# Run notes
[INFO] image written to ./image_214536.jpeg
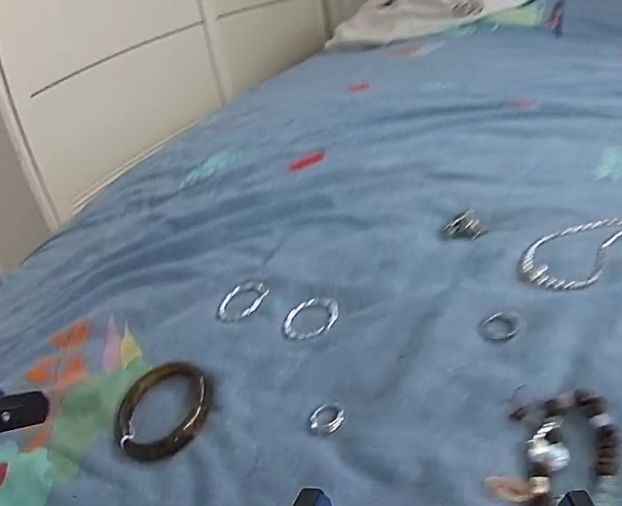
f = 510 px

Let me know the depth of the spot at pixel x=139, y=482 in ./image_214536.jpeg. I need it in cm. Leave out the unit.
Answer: 29
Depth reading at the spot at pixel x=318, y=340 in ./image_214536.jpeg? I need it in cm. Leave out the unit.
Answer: 34
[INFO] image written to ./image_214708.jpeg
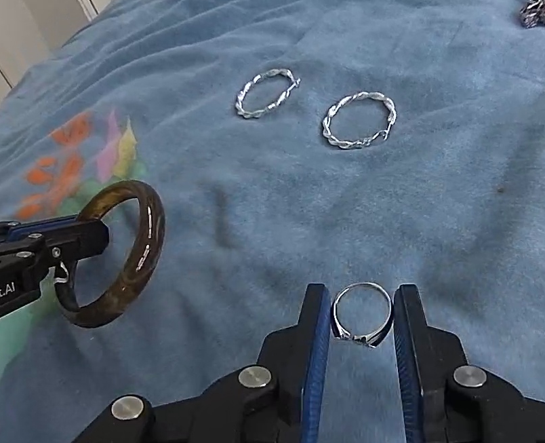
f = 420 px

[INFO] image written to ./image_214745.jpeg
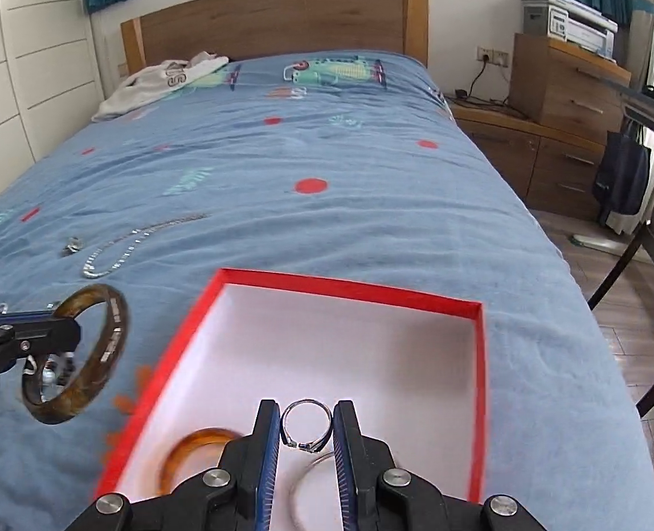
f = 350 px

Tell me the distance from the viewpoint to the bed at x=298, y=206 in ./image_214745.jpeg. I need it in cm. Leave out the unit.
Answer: 43
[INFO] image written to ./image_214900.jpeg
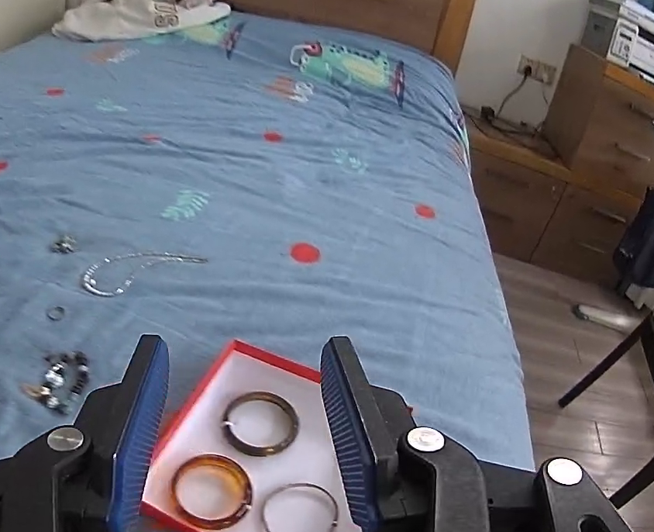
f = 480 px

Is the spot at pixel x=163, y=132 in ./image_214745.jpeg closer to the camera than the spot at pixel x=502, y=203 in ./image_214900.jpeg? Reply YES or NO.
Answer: YES.
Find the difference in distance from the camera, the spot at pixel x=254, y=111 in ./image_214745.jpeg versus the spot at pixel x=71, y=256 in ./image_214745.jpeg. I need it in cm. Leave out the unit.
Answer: 49
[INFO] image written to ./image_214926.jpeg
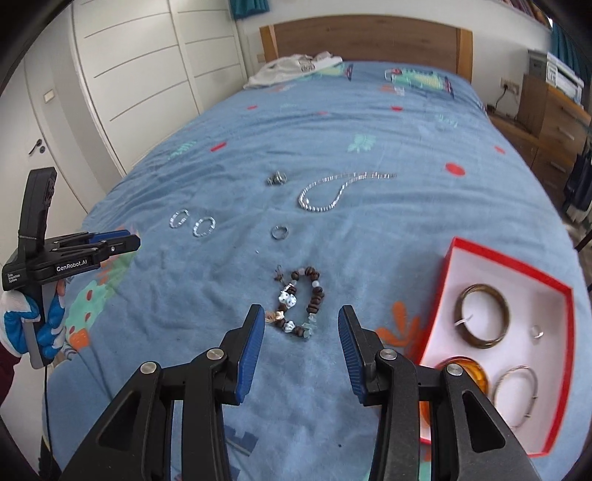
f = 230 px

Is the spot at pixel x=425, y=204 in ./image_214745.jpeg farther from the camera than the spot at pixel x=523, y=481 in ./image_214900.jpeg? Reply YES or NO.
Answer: YES.
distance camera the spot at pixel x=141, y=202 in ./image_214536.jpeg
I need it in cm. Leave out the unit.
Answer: 72
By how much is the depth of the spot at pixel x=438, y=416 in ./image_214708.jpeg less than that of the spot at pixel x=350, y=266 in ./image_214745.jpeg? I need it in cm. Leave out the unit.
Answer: 27
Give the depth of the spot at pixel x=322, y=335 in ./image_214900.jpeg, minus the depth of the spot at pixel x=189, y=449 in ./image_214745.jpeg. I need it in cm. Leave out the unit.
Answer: 39
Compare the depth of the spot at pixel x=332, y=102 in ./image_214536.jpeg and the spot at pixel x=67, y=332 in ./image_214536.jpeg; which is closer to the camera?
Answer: spot at pixel x=67, y=332 in ./image_214536.jpeg
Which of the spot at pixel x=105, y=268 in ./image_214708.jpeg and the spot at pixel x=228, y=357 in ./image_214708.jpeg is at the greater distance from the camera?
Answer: spot at pixel x=105, y=268 in ./image_214708.jpeg
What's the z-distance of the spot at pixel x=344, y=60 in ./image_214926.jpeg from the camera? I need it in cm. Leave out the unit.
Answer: 115
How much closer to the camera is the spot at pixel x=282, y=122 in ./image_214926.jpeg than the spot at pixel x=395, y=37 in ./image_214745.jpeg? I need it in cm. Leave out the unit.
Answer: 85
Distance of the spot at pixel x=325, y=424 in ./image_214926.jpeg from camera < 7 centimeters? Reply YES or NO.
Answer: NO.
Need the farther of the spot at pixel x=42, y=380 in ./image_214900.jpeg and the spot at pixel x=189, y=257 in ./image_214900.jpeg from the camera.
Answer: spot at pixel x=189, y=257 in ./image_214900.jpeg
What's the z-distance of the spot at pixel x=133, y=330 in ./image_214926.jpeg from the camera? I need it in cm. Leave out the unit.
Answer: 24
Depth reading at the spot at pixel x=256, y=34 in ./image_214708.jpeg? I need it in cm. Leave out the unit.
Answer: 29
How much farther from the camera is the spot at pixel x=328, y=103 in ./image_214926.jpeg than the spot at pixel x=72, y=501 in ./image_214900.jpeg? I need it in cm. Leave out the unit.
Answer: 60
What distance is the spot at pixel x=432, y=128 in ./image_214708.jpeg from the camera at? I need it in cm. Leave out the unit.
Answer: 18
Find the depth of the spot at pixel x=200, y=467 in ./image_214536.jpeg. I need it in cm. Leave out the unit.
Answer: 28
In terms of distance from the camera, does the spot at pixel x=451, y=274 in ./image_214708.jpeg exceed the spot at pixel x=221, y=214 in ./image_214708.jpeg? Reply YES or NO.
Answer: NO.
